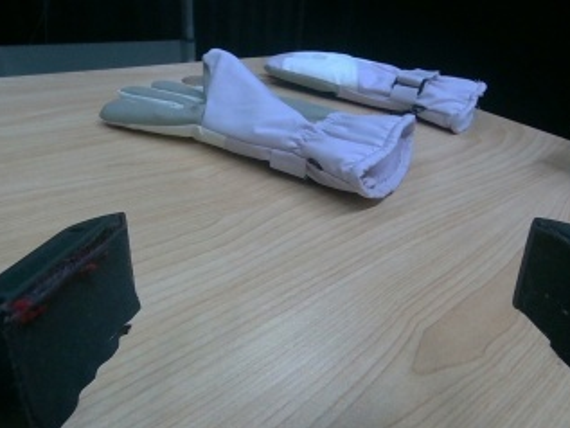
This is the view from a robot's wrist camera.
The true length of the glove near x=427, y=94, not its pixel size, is 23.1 cm.
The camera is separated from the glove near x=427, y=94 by 39.2 cm.
